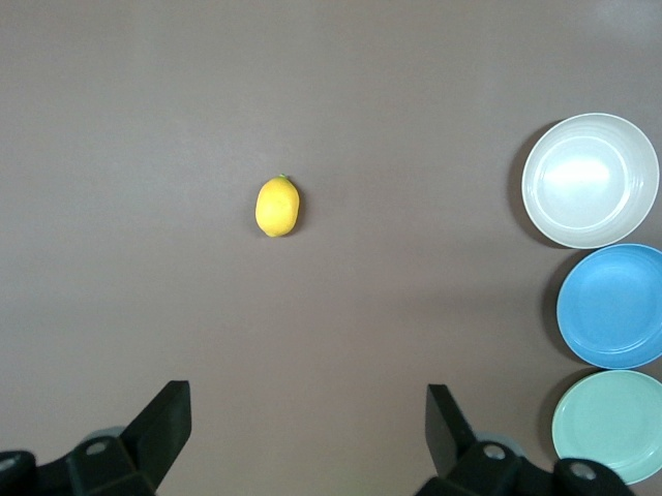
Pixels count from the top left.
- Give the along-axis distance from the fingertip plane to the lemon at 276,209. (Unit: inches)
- 16.5 inches.
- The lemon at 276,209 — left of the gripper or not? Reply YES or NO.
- YES
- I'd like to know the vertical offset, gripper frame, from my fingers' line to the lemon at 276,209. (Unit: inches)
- I'd say 3.5 inches up.
